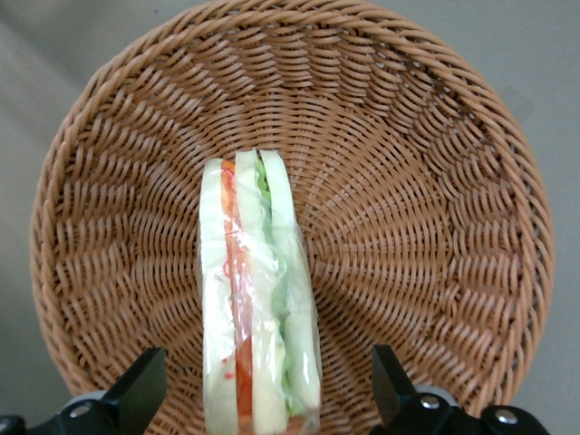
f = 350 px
To drop the round reddish-brown wicker basket at [435, 181] out of the shot soonest, which way should the camera pan, right or left?
A) left
B) right
A) left
Which side should I shove the round reddish-brown wicker basket at [435, 181] from, left or right, so it slides out of the frame across the closer side edge?
A) left
B) right
A) left
